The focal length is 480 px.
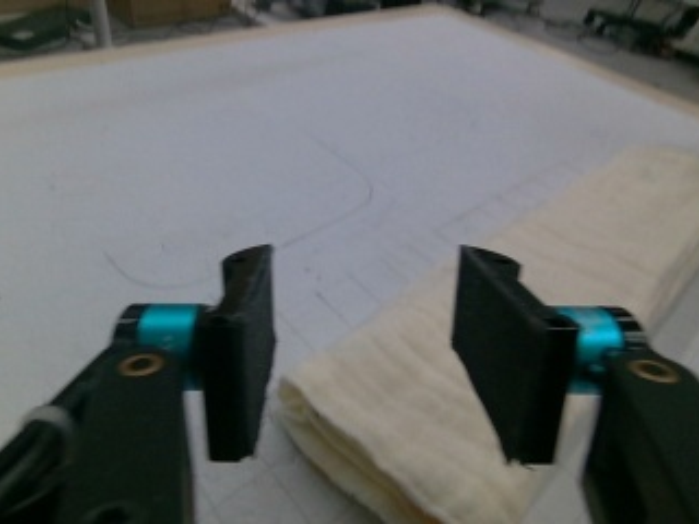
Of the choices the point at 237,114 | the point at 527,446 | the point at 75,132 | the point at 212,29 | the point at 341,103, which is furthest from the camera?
the point at 212,29

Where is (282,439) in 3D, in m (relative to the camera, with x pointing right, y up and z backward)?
(-0.022, -0.058, -0.154)

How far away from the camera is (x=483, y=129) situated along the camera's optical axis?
34.6 cm

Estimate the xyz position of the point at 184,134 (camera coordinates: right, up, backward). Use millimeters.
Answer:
(-100, 77, -280)

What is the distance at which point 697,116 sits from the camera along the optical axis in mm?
437

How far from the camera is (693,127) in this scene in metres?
0.413

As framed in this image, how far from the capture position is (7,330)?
16.5cm

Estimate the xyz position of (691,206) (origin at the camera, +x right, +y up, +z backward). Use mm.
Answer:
(176, 29, -254)

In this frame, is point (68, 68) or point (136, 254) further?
point (68, 68)

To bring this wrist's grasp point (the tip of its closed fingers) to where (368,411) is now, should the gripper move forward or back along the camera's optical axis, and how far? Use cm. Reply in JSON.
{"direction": "forward", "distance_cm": 2.9}

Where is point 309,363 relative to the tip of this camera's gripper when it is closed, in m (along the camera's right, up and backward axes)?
(-0.015, -0.025, -0.038)

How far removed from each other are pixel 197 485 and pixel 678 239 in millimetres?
234

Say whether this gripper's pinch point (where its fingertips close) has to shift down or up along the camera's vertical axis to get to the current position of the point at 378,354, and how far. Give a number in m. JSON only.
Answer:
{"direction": "down", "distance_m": 0.023}

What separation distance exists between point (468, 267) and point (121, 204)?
0.189 metres

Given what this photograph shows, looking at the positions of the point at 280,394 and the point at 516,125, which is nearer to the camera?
the point at 280,394

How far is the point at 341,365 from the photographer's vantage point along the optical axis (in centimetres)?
15.3

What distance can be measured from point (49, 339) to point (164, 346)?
124 mm

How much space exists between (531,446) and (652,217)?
0.215 meters

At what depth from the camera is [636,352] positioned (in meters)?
0.073

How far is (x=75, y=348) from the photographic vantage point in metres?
0.164

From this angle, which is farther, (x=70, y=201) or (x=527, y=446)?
(x=70, y=201)

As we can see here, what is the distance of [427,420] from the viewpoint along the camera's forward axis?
143 millimetres

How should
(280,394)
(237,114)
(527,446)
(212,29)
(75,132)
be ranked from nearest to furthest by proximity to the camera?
(527,446)
(280,394)
(75,132)
(237,114)
(212,29)

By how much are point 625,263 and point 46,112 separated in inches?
12.67

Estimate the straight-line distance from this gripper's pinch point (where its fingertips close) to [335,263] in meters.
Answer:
0.106

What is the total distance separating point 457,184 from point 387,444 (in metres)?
0.187

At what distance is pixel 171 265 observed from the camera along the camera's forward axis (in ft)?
0.662
